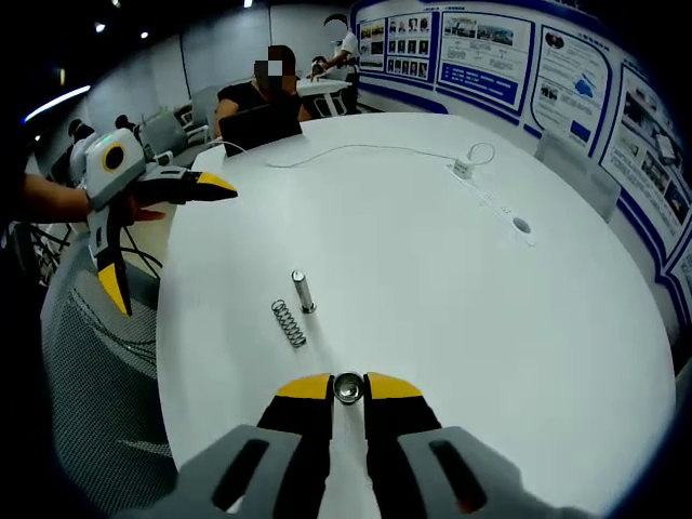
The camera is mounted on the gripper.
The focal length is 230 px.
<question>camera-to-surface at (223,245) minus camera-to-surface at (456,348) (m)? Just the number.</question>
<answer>0.091</answer>
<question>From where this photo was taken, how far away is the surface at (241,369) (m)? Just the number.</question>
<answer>0.189</answer>
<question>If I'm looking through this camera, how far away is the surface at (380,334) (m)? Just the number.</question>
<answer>0.215</answer>
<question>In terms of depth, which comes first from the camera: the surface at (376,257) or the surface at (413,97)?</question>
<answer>surface at (376,257)</answer>
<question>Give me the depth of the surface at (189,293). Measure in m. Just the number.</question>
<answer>0.242</answer>
